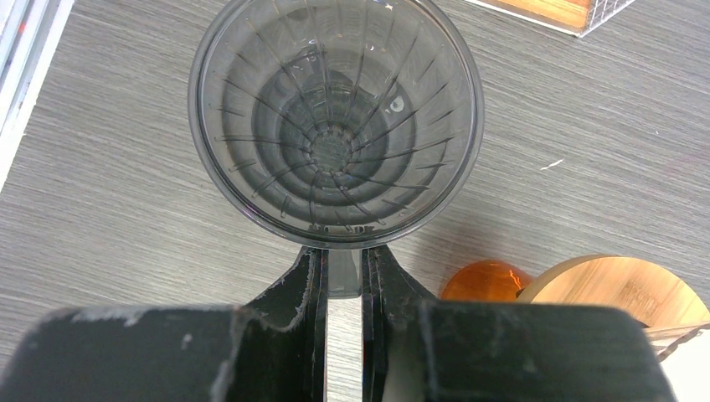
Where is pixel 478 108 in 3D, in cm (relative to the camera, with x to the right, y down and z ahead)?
(4.5, -3.4, 13.1)

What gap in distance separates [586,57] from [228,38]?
1.134 ft

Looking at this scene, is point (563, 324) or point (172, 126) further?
point (172, 126)

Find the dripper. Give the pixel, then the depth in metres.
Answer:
(335, 126), 0.185 metres

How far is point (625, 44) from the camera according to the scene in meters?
0.344

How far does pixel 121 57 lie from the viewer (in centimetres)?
29.1

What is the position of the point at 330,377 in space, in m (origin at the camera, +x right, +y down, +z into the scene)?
(-0.020, 0.145, 0.298)

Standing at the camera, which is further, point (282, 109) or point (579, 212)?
point (579, 212)

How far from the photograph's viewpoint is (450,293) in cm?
30.7

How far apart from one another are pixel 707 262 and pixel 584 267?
0.926ft

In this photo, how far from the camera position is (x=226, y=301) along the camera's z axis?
0.957 feet

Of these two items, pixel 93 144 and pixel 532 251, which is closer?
pixel 93 144

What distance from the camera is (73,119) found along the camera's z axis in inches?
11.20

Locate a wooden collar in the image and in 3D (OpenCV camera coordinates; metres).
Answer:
[619, 285], at (0.131, 0.041, 0.177)

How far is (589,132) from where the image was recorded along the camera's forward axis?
0.335m

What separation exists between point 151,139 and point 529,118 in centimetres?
32.8

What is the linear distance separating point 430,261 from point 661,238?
228 millimetres

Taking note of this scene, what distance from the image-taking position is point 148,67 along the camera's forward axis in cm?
29.3

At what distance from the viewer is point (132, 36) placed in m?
0.293
